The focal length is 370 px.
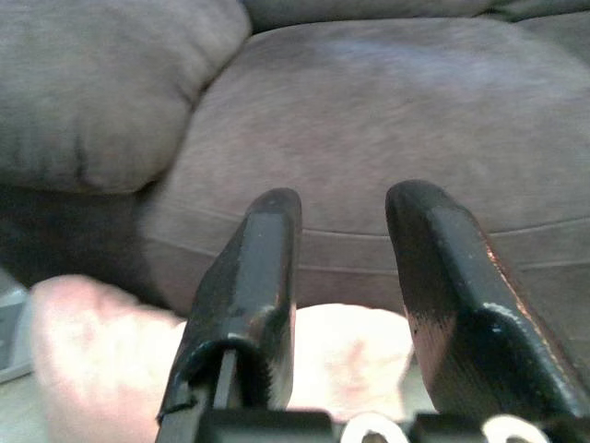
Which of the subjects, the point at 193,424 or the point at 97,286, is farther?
the point at 97,286

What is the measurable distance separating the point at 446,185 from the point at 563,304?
0.177 meters

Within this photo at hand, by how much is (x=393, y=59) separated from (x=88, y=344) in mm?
456

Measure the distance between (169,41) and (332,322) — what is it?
1.103ft

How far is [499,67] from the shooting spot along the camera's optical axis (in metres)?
0.423

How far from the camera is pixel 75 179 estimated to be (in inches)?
11.42

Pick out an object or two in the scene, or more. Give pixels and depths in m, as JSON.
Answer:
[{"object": "pillow", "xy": [110, 361], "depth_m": 0.359}]

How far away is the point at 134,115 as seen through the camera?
1.020 feet

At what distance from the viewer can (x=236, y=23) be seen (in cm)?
61.0

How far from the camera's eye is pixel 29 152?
0.894 ft

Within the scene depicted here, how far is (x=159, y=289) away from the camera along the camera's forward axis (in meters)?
0.395

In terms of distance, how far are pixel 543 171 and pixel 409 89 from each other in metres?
0.151

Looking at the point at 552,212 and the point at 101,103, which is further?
the point at 552,212

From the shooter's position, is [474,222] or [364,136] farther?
[364,136]

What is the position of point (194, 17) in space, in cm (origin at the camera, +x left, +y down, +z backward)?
(12.9, -25.1, -48.3)

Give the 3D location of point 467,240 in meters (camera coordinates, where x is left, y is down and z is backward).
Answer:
(-0.030, 0.005, -0.065)

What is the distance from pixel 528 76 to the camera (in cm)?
40.9

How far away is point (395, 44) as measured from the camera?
19.16 inches
